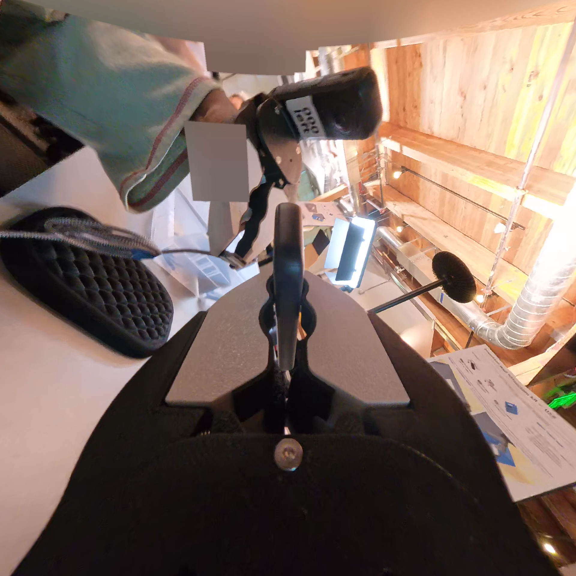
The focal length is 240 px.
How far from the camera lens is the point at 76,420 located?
196 millimetres

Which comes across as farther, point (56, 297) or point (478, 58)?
point (478, 58)

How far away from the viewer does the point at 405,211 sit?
4.484m

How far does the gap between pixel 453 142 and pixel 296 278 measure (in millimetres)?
4189

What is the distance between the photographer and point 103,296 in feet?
0.814

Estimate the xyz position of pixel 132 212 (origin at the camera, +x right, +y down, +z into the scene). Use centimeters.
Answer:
(-16.7, -8.1, 26.1)

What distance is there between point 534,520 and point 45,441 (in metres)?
7.653

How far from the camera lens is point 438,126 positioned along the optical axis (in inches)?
129.64

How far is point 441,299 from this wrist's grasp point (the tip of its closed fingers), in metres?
4.110

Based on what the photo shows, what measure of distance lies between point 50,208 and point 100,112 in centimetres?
10.6

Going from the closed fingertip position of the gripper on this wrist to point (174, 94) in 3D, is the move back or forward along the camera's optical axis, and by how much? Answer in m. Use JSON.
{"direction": "forward", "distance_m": 0.057}

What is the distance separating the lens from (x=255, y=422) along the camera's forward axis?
0.205 meters

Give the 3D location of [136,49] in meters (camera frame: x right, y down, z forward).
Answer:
(-0.122, -0.192, 0.195)

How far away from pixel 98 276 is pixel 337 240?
3.205 feet

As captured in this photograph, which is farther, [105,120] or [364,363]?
[105,120]

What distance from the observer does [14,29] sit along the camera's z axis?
0.543 feet

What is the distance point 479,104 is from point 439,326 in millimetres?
3603

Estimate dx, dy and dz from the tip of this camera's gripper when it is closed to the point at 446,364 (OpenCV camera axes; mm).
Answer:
(399, 201, 464)

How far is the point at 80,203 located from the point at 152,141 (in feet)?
0.508

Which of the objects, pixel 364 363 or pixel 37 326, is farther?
pixel 37 326

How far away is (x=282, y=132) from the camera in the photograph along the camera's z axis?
216 millimetres

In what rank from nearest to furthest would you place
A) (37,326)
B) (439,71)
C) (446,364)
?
(37,326) < (446,364) < (439,71)

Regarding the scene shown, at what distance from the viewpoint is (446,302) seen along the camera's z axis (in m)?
3.509

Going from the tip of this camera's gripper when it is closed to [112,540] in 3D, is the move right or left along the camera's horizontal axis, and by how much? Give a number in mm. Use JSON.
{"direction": "left", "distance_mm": 28}

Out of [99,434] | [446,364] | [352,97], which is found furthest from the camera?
[446,364]

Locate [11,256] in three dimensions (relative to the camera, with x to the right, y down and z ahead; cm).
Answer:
(-22.0, -2.5, 19.2)

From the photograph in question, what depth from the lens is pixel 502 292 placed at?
9.740ft
